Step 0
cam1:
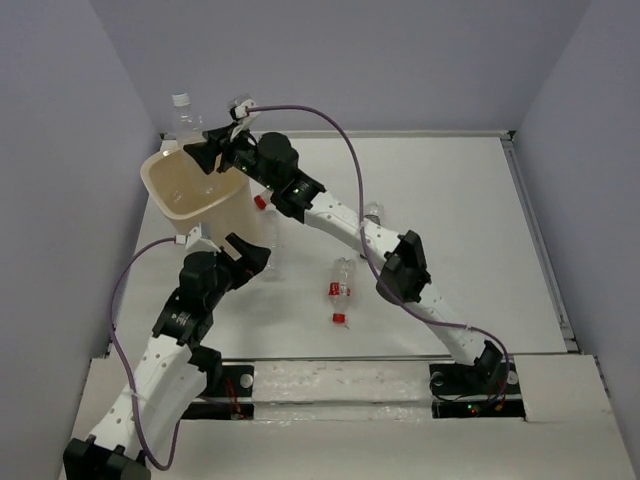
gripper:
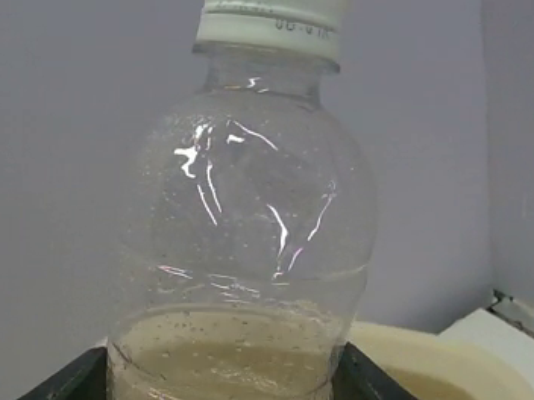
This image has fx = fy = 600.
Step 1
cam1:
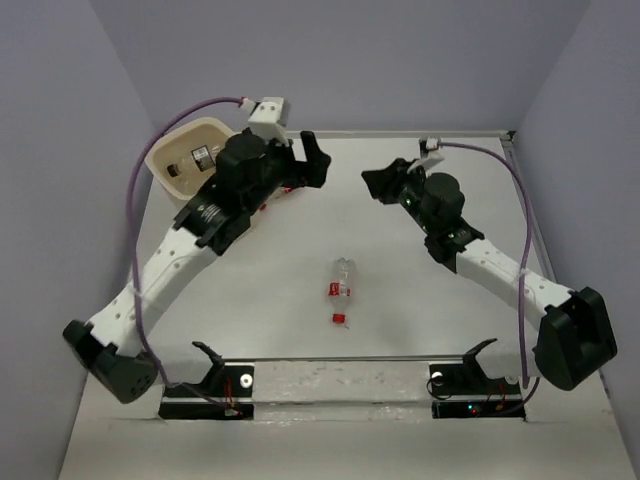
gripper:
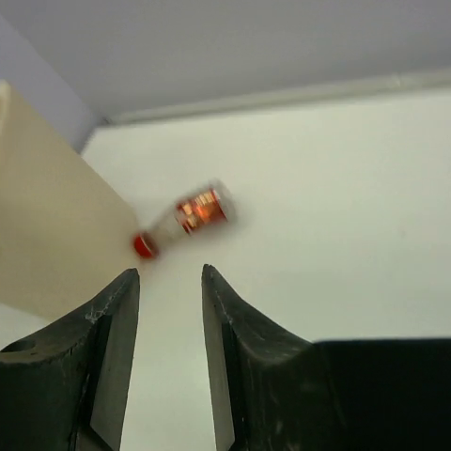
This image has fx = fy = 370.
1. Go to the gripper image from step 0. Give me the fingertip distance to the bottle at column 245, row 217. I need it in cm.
3.8 cm
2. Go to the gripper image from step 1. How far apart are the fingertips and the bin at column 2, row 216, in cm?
28.0 cm
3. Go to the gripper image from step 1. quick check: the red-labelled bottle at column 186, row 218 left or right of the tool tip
right
